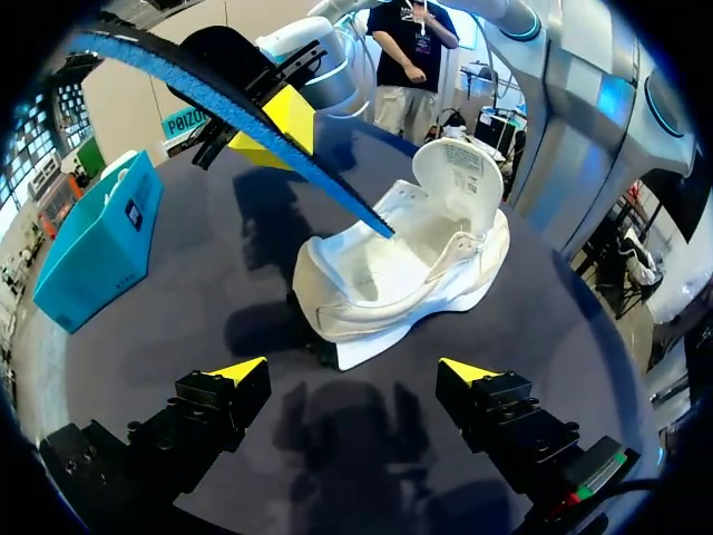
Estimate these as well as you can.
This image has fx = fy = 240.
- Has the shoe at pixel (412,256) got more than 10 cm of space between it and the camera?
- yes
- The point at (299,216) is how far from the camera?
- The z-distance from the camera to the point at (299,216) is 35.0 cm.
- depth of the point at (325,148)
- Seen from the camera, the point at (325,148) lies at a depth of 50.2 cm.
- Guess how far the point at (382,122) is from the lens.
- The distance between the lens and the point at (382,122) is 119.2 cm.
